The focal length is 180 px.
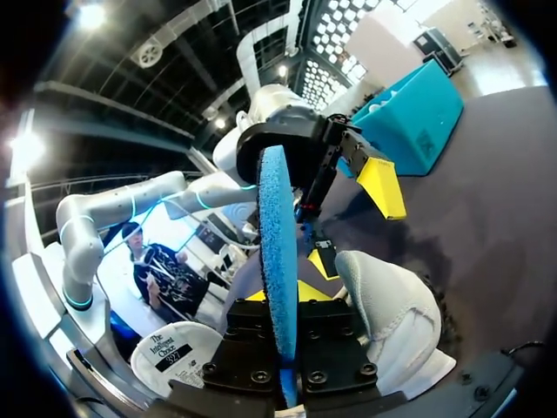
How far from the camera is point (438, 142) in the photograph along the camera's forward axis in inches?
9.45

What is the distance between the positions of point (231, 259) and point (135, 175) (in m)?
4.10

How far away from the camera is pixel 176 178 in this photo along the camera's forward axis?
52.3 centimetres

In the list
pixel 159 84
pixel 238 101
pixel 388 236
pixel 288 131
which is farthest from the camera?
pixel 238 101

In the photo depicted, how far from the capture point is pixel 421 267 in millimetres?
157

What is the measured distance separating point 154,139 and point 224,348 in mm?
5543

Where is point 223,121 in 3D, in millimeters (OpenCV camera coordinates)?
(-2422, -3330, 5667)

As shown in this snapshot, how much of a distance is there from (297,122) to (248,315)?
0.695ft

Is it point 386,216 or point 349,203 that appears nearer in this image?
point 386,216

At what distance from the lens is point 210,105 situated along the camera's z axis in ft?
15.87

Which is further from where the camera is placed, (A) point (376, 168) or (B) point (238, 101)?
(B) point (238, 101)

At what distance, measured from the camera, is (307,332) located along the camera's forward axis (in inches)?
2.57

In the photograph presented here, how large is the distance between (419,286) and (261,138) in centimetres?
17.3

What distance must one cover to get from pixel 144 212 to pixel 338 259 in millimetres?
597

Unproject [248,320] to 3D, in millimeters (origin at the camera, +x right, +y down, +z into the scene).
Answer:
(-19, 48, 72)

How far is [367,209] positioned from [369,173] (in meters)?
0.26

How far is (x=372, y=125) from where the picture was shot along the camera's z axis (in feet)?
0.91

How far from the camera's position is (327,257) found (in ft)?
0.58

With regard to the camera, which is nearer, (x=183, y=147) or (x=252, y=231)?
(x=252, y=231)

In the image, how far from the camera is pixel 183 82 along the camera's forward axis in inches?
126.06

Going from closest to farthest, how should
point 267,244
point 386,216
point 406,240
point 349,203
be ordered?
1. point 267,244
2. point 386,216
3. point 406,240
4. point 349,203

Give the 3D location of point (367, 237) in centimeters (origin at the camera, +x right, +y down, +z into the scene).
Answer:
(12.8, 3.8, 28.5)

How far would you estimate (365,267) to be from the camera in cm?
7.9
